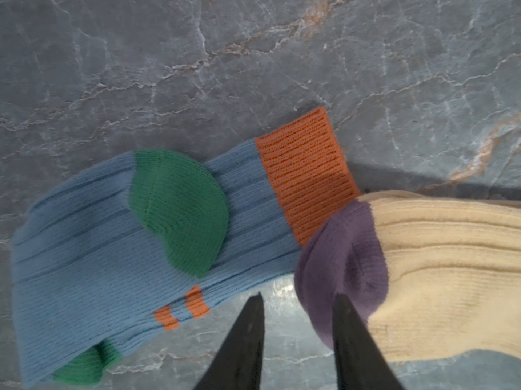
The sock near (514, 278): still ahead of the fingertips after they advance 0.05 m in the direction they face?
No.
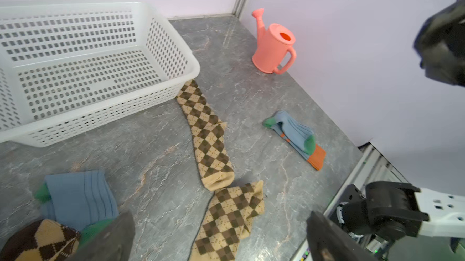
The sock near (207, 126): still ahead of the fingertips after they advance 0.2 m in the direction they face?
Yes.
